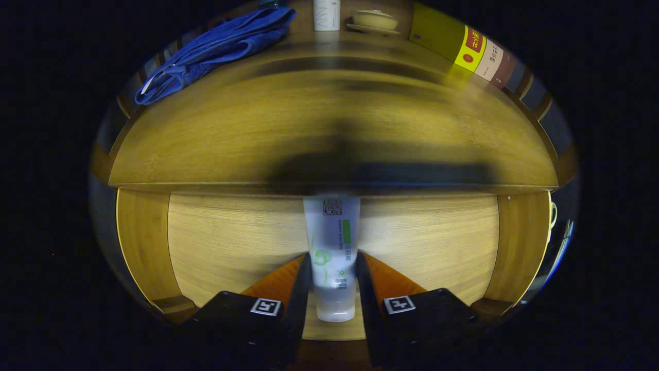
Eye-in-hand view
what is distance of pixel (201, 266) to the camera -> 134 millimetres
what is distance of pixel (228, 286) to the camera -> 136 millimetres
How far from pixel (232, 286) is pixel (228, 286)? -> 5 millimetres
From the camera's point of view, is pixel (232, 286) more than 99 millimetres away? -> yep
